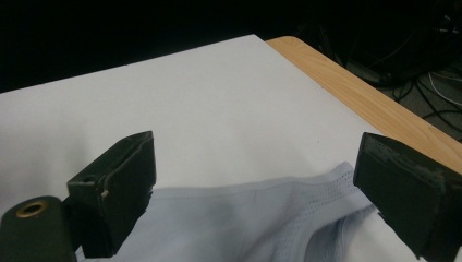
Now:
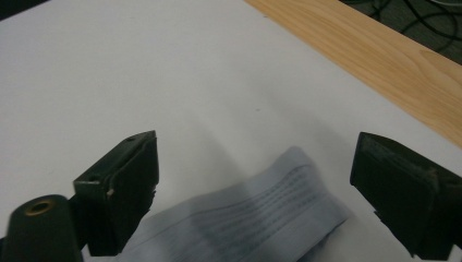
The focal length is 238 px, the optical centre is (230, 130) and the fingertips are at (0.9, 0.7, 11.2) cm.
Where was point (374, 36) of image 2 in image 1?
[396, 113]
